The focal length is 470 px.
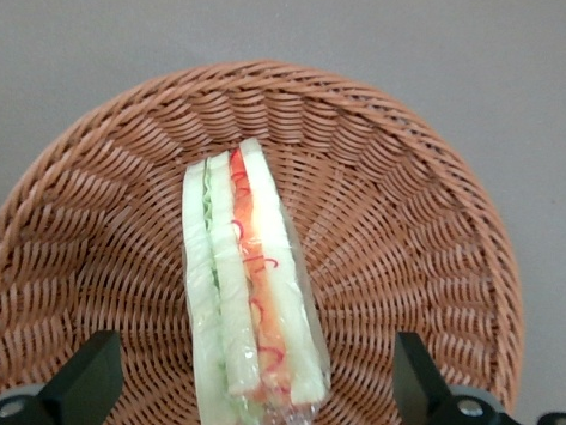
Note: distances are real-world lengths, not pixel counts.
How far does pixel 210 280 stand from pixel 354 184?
122 millimetres

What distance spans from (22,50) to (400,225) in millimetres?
261

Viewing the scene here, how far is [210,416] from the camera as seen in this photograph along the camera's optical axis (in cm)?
18.5

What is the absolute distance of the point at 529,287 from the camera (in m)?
0.316

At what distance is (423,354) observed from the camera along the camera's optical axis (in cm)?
13.1

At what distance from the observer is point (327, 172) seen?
0.288 m

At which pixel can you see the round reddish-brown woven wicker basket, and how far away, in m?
[90,210], 0.271 m

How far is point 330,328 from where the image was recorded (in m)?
0.292

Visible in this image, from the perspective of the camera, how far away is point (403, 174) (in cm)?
26.6

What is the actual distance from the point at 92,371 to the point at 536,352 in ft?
0.980

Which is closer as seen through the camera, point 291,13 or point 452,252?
point 452,252

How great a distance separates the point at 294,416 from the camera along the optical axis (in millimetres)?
186

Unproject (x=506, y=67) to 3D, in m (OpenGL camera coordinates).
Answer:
(0.153, 0.099, -0.308)

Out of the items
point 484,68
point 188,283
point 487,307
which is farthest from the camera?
point 484,68

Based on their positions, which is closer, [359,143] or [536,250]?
[359,143]

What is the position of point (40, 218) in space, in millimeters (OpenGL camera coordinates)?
(-128, -3, -248)

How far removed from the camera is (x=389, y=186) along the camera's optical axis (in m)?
0.283

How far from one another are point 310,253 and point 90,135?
0.461 ft
